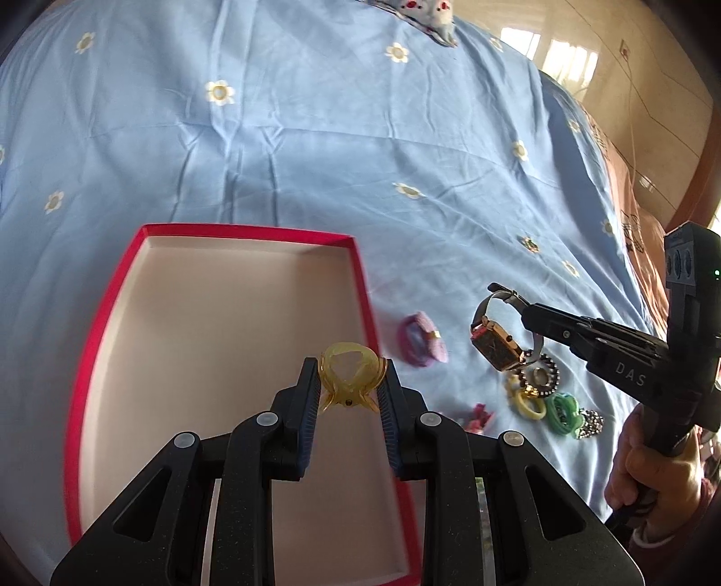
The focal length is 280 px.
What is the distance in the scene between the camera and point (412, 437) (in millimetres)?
70

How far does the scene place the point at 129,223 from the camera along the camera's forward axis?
261 millimetres

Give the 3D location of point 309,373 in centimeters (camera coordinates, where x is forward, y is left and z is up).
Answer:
(10.1, 1.4, -2.9)

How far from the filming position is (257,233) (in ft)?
0.80

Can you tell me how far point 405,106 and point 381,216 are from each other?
26.5cm

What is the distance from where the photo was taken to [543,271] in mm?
331

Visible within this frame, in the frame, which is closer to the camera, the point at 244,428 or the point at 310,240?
the point at 244,428

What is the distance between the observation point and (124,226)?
10.08 inches

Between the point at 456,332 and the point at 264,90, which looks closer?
the point at 456,332

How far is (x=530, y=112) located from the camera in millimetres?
459

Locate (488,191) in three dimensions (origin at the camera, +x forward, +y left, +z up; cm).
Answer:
(44.7, -26.4, 19.7)

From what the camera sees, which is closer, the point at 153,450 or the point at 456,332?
the point at 153,450

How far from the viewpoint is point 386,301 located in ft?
0.85

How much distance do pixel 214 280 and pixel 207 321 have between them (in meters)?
0.04

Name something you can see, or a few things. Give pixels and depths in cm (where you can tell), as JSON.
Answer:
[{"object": "pink clip", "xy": [477, 417], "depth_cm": 18.7}, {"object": "watch", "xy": [495, 344], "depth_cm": 15.0}, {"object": "open red box", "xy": [108, 311], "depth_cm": 15.7}, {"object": "beaded bracelet", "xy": [540, 373]}, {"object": "purple bow tie", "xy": [422, 340]}, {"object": "blue flowered bedsheet", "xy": [315, 158], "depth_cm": 38.1}]

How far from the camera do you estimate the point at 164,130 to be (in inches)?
11.44

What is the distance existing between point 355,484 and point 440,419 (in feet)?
0.38

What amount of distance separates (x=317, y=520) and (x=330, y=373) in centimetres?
11.1
